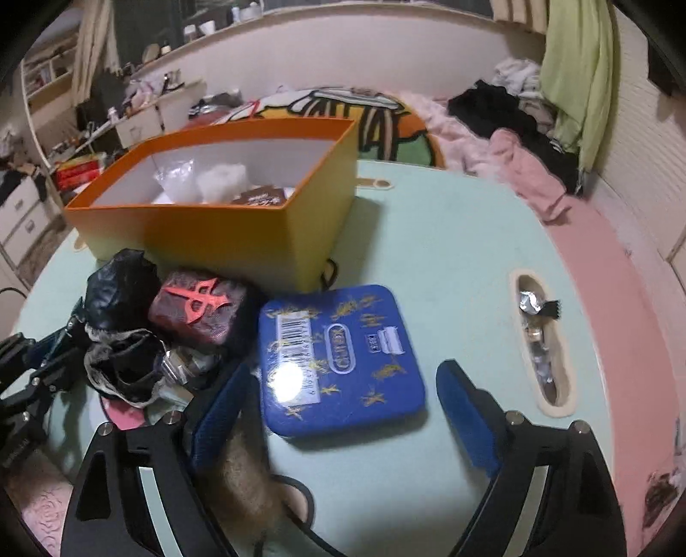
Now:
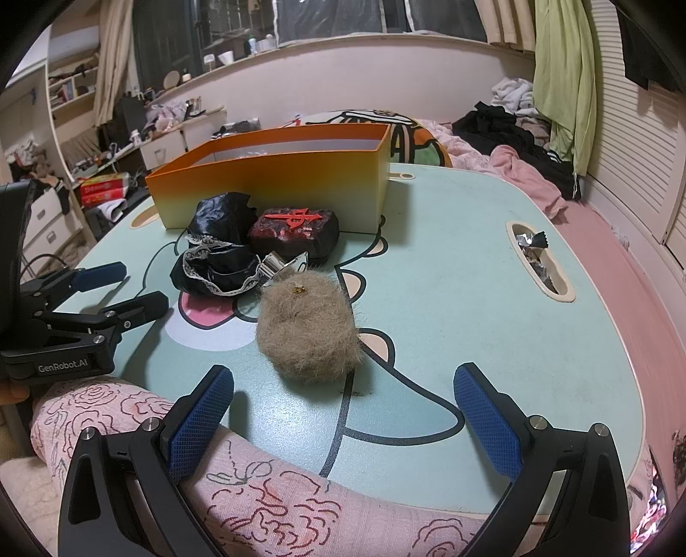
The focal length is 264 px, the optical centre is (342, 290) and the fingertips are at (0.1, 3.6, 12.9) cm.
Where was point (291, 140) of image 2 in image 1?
[235, 140]
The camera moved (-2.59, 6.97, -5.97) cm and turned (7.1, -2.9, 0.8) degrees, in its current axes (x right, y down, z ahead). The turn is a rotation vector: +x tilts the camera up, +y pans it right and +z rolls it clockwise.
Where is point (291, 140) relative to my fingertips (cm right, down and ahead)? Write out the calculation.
Same point in image 1: (235, 140)
Lens distortion: large, but it has little effect on this depth
Corrected for the turn = (235, 140) rotated by (-7.1, 2.9, -0.8) degrees = (254, 184)
Parallax in y = 184 - 140 = 44 px
Pixels from centre = 184 - 290 = -106 px
Depth = (focal length · move down - pixels from centre · move ahead) / parallax = (264 · 6.97 - (-106) · (-5.97)) / 44 = (1840.08 - 632.82) / 44 = 1207.26 / 44 = 27.4 cm
Right of the camera ≈ -6.1 cm
Down from the camera ≈ -17.8 cm
Offset = (right, down, depth) - fingertips = (-6.1, -17.8, 27.4) - (0.1, 3.6, 12.9) = (-6.2, -21.4, 14.5) cm
Between the fingers? no
